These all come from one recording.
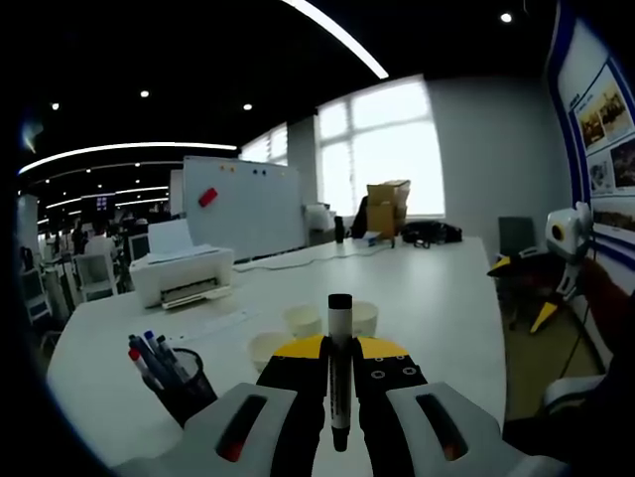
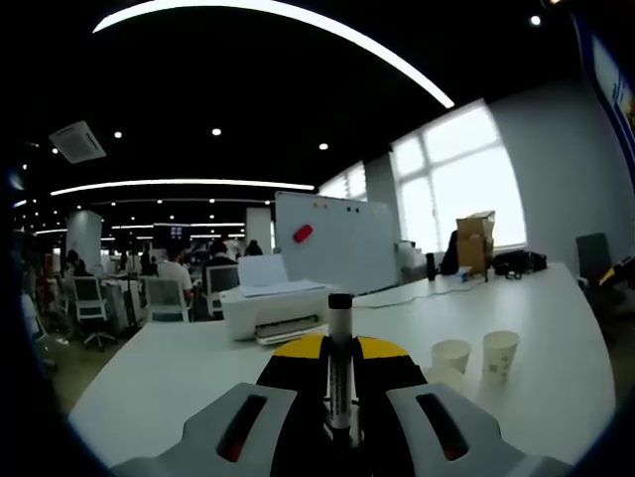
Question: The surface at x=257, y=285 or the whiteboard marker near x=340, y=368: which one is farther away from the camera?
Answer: The surface at x=257, y=285, by depth.

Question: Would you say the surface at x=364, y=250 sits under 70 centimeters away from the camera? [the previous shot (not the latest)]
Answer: no

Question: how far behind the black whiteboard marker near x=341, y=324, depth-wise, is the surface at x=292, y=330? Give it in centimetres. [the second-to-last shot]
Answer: Around 21.4 centimeters deeper.

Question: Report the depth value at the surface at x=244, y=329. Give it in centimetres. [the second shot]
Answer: Depth: 58.3 centimeters.

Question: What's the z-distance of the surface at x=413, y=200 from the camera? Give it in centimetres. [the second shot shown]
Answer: Looks like 283.1 centimeters.

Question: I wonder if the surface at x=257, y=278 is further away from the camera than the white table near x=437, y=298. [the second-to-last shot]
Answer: yes

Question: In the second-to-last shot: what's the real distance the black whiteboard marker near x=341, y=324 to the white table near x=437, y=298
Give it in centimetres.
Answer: I'd say 52.3 centimeters.

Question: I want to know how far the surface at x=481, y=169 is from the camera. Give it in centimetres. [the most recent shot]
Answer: The depth is 188.0 centimeters.

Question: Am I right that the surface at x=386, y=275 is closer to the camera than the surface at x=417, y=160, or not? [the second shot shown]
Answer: yes

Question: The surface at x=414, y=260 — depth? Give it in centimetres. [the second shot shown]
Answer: It's roughly 241.9 centimeters from the lens.

